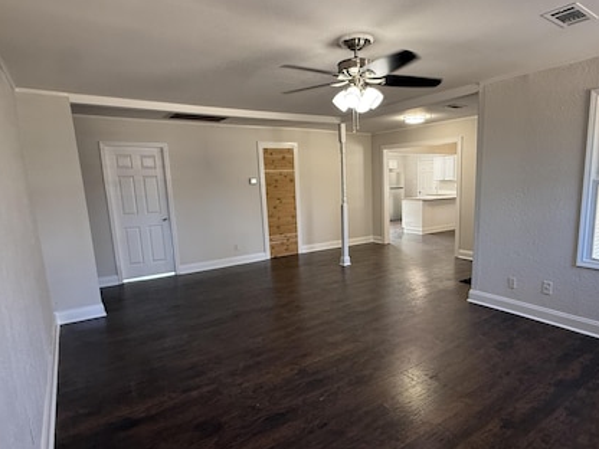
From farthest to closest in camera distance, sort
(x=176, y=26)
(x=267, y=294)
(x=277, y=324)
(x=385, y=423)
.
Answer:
(x=267, y=294) > (x=277, y=324) > (x=176, y=26) > (x=385, y=423)

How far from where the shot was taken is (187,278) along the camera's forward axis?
5.96 metres

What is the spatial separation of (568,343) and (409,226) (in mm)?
6201

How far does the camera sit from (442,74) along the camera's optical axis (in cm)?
349

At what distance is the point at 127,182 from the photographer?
584cm

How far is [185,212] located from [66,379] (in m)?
3.42

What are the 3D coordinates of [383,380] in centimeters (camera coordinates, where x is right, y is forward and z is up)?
(62, 262, -113)

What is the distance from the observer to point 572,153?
305 cm

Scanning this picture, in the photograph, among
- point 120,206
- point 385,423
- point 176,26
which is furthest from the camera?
point 120,206

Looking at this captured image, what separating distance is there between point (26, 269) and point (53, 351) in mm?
1049

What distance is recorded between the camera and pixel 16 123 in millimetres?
3947

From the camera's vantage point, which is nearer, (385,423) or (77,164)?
(385,423)

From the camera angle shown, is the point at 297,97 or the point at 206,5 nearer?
the point at 206,5

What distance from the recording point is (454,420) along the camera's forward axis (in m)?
2.10

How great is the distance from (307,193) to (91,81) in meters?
4.00

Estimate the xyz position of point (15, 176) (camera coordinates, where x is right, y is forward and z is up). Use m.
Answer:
(-2.02, 3.11, 0.33)

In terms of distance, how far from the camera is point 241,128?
647 centimetres

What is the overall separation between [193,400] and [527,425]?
2.12 meters

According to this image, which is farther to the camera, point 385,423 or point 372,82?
point 372,82

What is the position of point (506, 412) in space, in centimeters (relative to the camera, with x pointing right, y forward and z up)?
(128, 212, -116)

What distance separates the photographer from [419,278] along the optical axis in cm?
507

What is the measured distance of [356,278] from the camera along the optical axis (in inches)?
209

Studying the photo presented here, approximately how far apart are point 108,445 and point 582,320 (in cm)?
371
